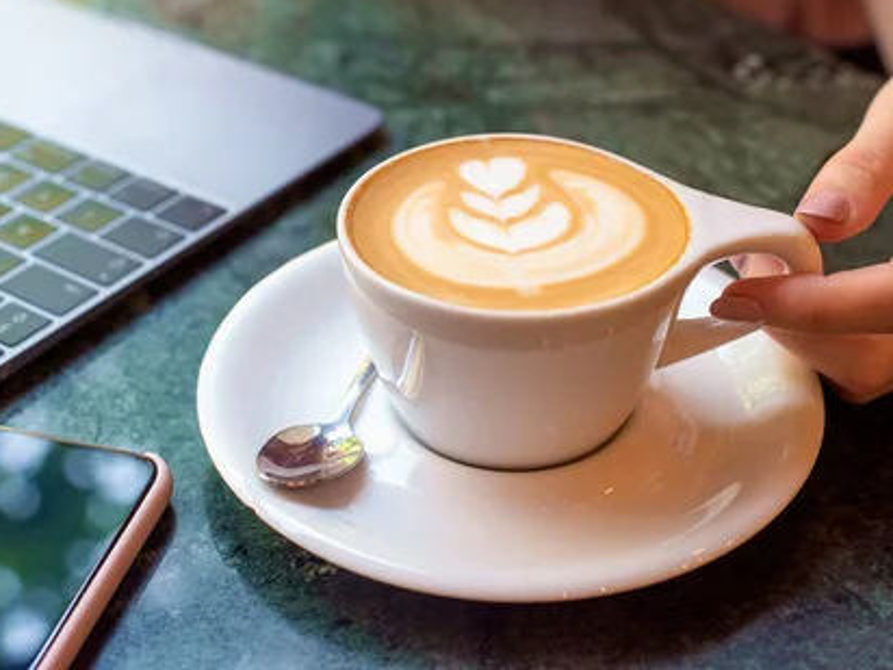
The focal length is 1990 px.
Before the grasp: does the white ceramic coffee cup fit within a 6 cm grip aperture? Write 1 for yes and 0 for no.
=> 0
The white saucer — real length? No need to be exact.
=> Maybe 14 cm.
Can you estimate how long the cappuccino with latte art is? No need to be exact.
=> I'd put the cappuccino with latte art at 8 cm.
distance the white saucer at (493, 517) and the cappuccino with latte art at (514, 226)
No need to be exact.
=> Best guess: 7 cm.
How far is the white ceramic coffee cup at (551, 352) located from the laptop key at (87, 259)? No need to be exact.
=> My estimate is 17 cm.
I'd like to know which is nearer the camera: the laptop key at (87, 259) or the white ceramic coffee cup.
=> It's the white ceramic coffee cup.
